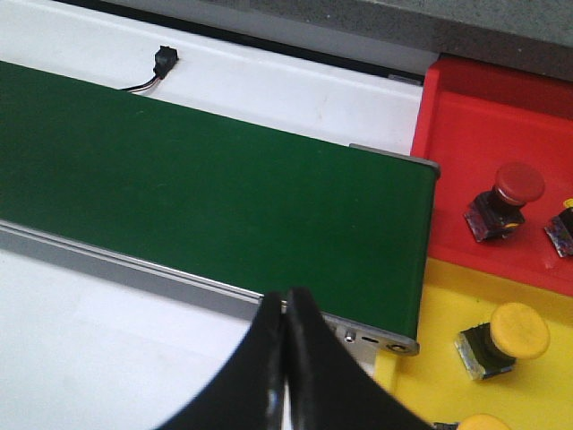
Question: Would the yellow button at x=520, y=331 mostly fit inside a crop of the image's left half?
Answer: No.

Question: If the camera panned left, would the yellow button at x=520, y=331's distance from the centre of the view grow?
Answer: Yes.

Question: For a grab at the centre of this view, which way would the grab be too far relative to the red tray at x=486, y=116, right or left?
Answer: Left.

